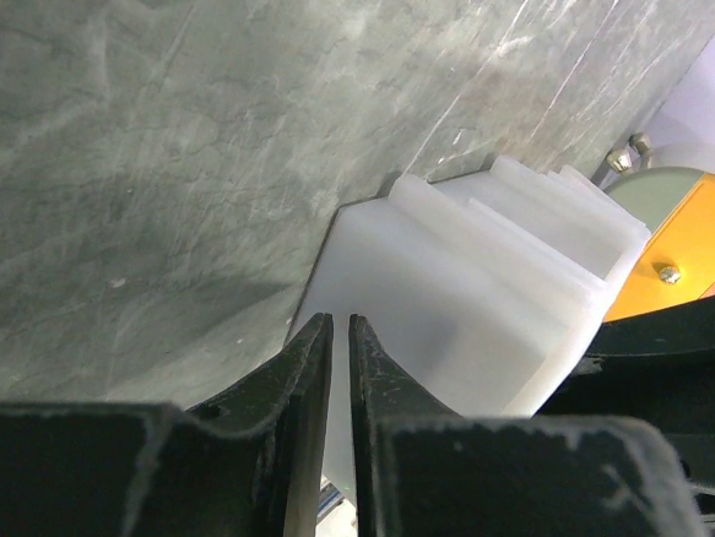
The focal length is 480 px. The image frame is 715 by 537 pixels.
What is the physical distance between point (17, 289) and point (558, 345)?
4.57 inches

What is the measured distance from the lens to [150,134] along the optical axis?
0.083 metres

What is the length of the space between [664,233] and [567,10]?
0.442 meters

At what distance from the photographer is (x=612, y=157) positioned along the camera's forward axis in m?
0.574

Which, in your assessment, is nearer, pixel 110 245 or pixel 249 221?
pixel 110 245

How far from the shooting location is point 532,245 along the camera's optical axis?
5.50 inches

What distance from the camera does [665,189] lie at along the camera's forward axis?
52.9cm

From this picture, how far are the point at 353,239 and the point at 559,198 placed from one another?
0.104 meters

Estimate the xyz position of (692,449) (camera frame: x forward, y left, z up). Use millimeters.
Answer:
(159, -112, -61)

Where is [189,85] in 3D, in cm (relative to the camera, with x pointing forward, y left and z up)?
(8.3, 2.9, 3.2)

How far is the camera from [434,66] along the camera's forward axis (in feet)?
0.467

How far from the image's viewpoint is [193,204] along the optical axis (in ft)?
0.331

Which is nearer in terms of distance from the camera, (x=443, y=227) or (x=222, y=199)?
(x=222, y=199)

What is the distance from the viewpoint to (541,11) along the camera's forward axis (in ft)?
0.580

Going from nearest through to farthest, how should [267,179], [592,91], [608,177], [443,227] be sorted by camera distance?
[267,179]
[443,227]
[592,91]
[608,177]

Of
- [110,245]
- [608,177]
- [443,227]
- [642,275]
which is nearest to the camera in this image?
[110,245]

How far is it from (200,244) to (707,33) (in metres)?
0.774

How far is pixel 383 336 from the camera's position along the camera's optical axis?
5.97 inches

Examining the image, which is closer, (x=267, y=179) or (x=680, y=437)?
(x=267, y=179)

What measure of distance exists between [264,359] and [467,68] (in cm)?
12.4

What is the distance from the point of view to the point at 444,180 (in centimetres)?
20.4

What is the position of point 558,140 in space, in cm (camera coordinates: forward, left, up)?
(32.5, -13.7, 8.7)

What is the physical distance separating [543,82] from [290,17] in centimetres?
17.7
